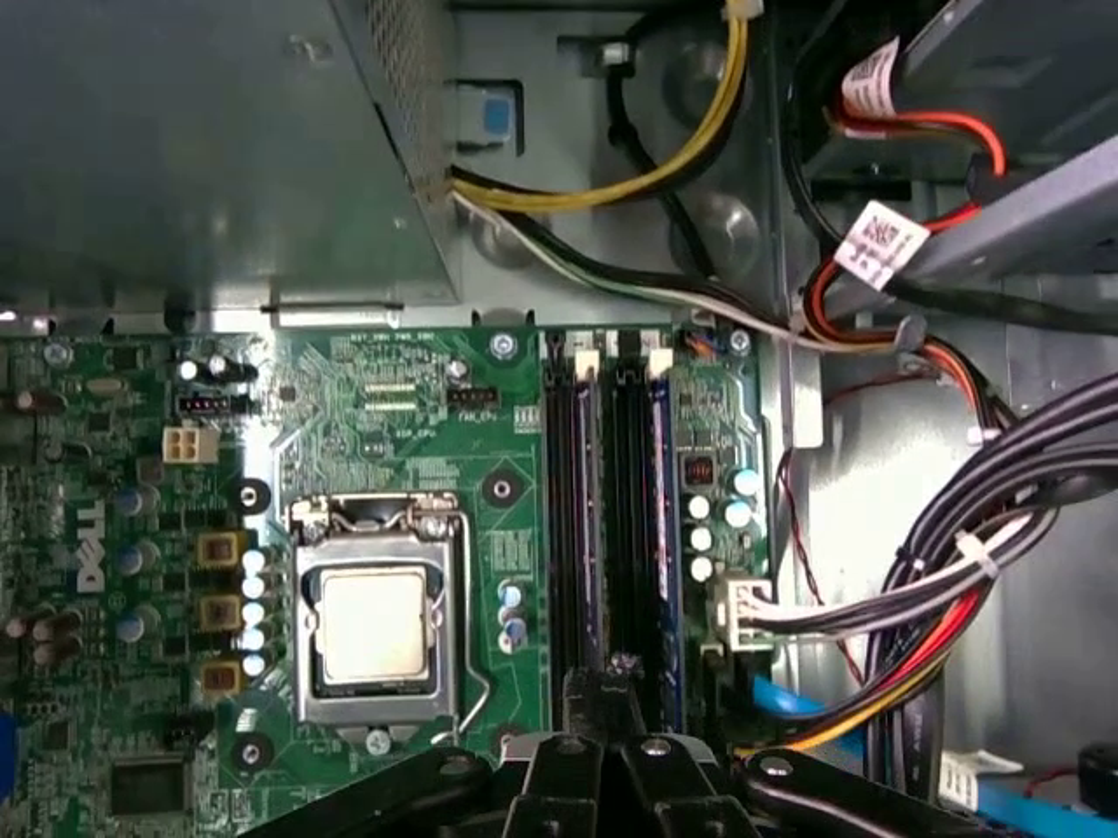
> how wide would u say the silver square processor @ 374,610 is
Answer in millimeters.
32 millimeters
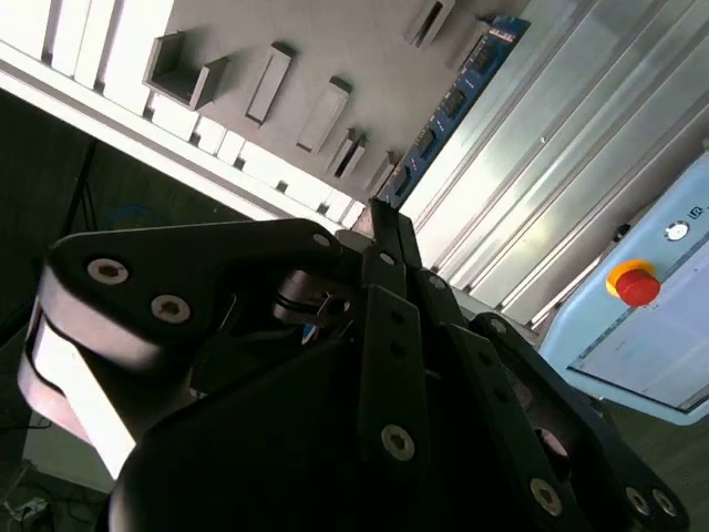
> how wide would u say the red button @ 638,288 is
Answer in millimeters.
30 millimeters
